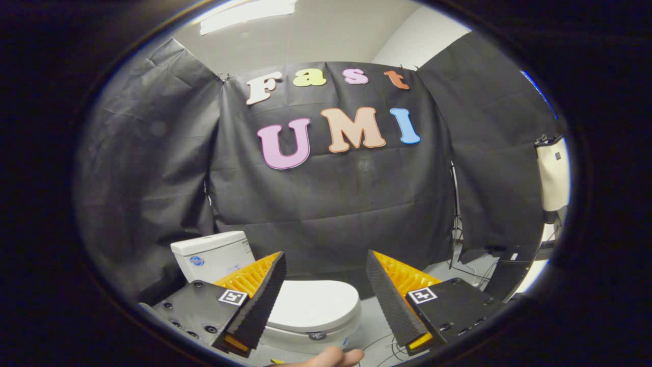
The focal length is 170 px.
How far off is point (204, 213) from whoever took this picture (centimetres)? ~69.6 centimetres
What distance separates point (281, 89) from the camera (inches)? ~33.4 inches
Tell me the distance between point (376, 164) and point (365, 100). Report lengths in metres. ~0.491 metres
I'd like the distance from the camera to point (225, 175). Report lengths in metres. ~0.810 metres
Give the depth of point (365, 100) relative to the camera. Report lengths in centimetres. ~88.9 centimetres
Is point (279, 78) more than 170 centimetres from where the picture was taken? no
